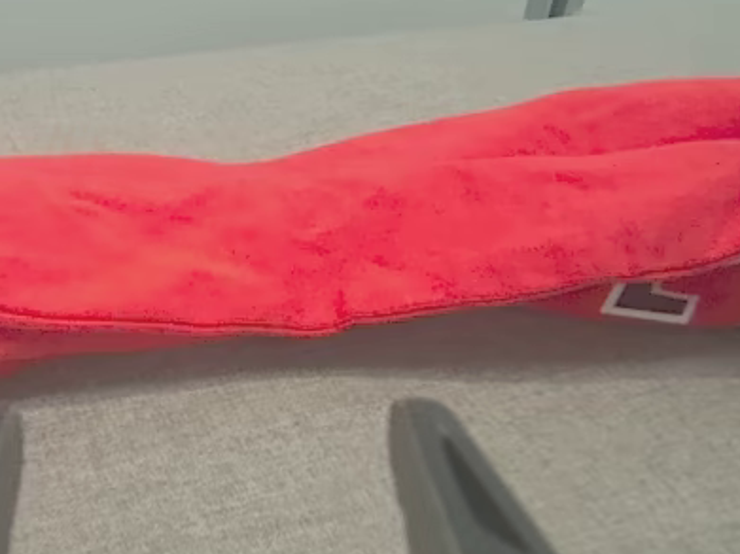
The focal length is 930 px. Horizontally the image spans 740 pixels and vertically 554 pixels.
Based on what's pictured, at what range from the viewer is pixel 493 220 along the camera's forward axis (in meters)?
0.228

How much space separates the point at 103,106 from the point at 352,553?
21.2 centimetres

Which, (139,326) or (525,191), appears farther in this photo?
(525,191)

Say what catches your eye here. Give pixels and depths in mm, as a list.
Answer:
- garment (409,210): 230 mm

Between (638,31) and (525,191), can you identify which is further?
(638,31)

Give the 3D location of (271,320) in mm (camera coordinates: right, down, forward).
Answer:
(-22, 10, 212)

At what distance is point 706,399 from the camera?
238 mm

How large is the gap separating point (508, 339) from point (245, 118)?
142 mm

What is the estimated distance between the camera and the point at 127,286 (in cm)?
20.1

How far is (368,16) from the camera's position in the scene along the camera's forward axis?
0.756 m

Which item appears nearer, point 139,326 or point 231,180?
point 139,326

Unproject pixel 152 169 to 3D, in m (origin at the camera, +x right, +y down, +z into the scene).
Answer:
(-0.054, -0.026, 0.229)

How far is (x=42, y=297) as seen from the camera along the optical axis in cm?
19.0

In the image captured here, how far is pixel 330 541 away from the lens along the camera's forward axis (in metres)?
0.185

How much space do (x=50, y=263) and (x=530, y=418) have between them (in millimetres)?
114

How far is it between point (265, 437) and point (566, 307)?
0.091 meters

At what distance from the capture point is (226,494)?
0.189 metres

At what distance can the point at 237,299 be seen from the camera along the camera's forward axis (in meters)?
0.211
